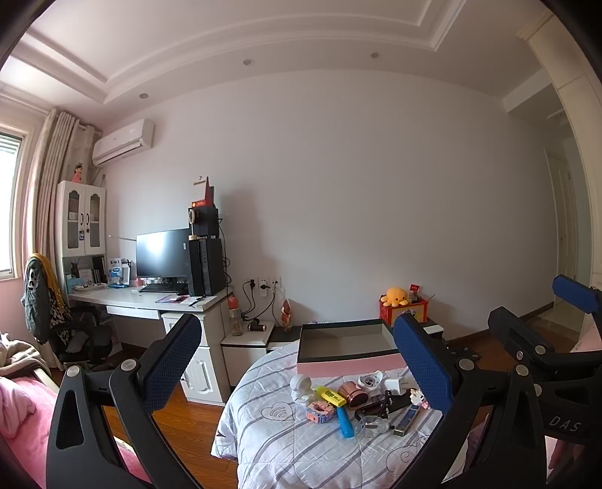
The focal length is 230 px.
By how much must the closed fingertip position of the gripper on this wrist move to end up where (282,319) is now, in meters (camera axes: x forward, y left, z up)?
(1.461, 0.091, -0.478)

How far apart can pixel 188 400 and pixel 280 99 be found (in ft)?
7.989

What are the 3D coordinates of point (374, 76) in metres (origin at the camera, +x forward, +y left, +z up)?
(1.617, -0.731, 1.575)

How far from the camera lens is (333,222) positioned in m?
1.667

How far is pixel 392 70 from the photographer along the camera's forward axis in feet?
5.129

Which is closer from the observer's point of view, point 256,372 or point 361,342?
point 256,372

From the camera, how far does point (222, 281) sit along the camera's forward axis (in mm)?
1591

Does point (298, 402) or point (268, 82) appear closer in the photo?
point (298, 402)

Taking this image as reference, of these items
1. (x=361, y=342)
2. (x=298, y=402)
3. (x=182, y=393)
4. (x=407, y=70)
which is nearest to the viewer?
(x=298, y=402)

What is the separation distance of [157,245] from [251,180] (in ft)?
2.935

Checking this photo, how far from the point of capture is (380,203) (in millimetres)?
1645

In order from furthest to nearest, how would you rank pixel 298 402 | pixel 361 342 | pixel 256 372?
1. pixel 361 342
2. pixel 256 372
3. pixel 298 402

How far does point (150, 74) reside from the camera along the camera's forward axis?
1289mm

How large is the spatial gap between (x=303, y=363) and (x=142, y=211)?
1.991 m

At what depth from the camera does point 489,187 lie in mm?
1575

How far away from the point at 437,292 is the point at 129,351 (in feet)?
9.833

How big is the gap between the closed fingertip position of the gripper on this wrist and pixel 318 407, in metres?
0.368

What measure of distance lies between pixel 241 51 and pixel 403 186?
170.1 centimetres

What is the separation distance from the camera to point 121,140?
160.8cm

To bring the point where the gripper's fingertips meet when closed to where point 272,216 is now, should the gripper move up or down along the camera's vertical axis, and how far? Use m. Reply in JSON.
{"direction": "up", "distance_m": 0.267}

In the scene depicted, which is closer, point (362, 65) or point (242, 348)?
point (242, 348)

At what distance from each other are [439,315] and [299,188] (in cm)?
155.7

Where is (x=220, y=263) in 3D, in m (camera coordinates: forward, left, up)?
(1.583, 0.528, -0.109)

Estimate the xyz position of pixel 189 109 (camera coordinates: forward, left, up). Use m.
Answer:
(1.737, 0.998, 1.306)

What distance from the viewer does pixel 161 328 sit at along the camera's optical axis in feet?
5.857

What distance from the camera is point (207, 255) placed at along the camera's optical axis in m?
1.385

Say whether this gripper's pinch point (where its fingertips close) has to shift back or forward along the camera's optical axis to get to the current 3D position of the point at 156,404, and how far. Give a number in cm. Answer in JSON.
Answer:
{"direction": "back", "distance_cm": 7.0}
